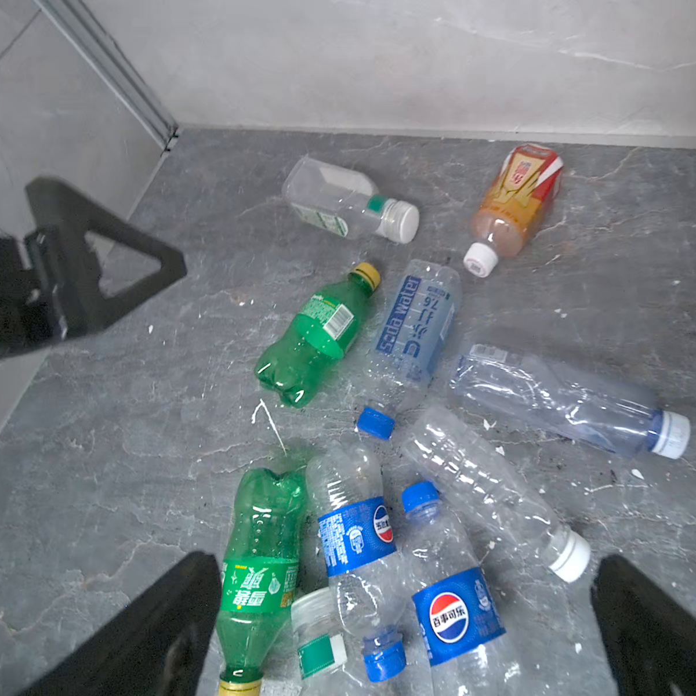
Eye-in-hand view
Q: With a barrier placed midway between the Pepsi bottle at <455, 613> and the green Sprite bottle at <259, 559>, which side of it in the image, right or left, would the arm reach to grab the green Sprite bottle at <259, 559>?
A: Left.
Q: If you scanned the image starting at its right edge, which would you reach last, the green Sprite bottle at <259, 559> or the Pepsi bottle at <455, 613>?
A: The green Sprite bottle.
